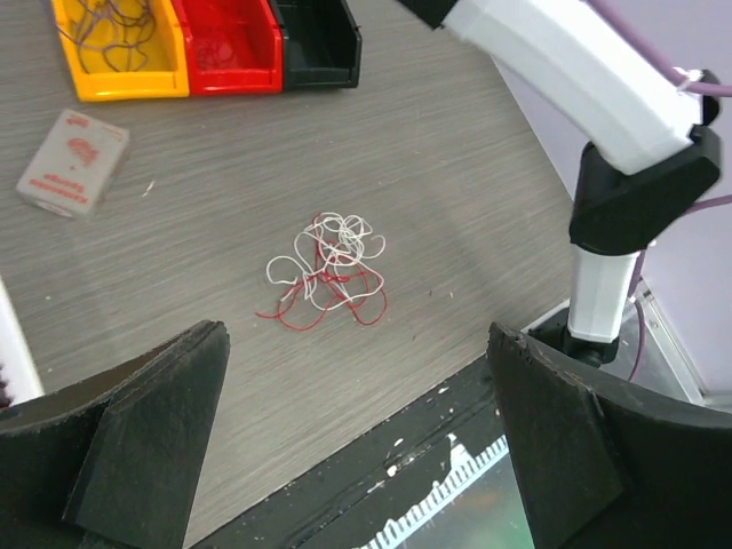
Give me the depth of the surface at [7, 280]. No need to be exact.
Close to 442 mm.
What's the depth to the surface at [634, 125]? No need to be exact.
It's about 299 mm away.
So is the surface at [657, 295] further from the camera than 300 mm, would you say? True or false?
true
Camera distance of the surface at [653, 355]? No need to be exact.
Estimated at 793 mm.
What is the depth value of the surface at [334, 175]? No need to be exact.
Maybe 634 mm.
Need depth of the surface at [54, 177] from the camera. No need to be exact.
About 462 mm from the camera.
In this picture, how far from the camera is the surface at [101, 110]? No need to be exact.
It's about 528 mm away.
